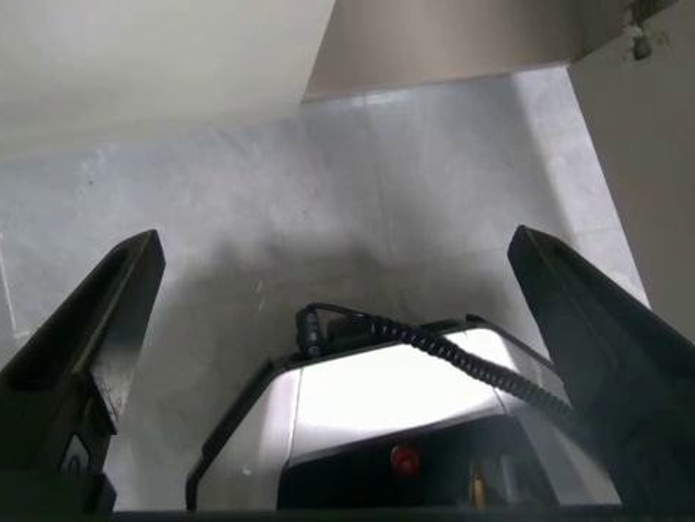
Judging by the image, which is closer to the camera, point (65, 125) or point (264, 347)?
point (65, 125)

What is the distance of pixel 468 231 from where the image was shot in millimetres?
753

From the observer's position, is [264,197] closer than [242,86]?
No

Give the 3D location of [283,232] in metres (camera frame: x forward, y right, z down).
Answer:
(0.697, -0.098, -0.042)

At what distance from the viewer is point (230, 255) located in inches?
26.82

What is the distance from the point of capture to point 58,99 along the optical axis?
0.380m

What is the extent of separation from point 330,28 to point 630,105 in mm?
369

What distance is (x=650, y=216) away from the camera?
0.627m

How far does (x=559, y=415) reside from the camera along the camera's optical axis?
19.91 inches

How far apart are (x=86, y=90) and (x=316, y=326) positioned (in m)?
0.310

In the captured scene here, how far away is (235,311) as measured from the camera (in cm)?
68.3

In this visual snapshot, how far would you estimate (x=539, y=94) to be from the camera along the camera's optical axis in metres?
0.777

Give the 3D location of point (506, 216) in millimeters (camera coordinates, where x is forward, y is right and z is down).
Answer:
(765, 245, -69)

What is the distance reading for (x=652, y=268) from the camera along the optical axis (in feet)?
2.167

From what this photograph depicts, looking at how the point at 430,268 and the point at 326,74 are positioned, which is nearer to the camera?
the point at 326,74

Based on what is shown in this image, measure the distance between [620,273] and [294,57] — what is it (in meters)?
0.656

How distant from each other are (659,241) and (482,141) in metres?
0.276

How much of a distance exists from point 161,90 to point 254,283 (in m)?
0.332

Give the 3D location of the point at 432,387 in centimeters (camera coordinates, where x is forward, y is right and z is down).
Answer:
(49.1, 8.5, 13.0)

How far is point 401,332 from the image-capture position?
0.481 metres

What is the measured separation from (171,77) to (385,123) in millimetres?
400
